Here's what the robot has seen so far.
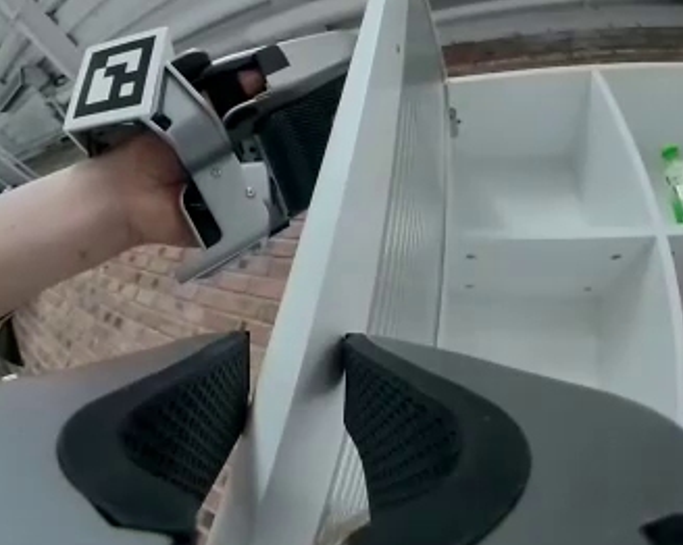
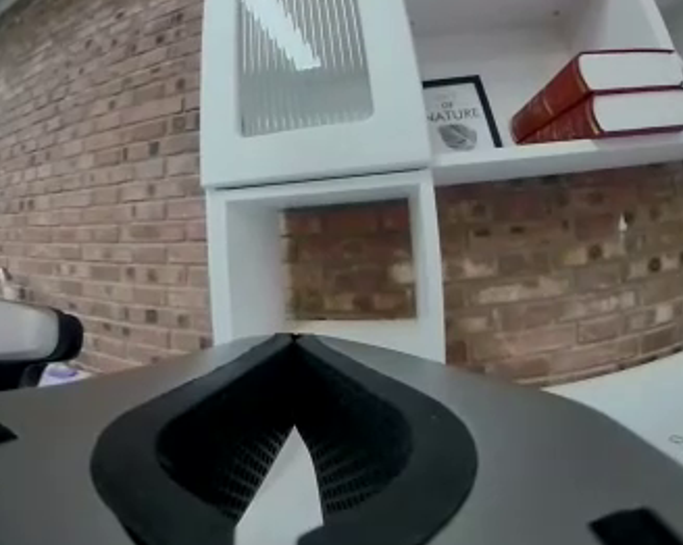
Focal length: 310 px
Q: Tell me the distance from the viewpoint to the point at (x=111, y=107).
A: ~0.720 metres
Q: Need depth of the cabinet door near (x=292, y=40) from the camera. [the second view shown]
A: ~0.337 metres
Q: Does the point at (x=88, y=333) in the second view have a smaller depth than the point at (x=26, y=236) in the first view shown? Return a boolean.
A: false
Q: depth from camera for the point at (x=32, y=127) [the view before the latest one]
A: ~2.187 metres
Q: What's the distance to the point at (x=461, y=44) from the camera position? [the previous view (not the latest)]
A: ~0.958 metres
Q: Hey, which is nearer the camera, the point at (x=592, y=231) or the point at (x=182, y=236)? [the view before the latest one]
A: the point at (x=182, y=236)
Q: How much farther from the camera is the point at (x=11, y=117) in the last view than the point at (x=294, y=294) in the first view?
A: 0.697 metres
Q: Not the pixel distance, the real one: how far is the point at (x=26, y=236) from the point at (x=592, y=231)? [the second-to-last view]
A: ~0.516 metres
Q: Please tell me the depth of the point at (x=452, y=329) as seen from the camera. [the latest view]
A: ~0.676 metres
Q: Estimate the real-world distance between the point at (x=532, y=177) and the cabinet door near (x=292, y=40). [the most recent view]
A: ~0.548 metres
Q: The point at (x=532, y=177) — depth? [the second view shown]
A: ~0.597 metres
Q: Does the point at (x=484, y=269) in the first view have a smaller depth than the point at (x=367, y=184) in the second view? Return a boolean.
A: false
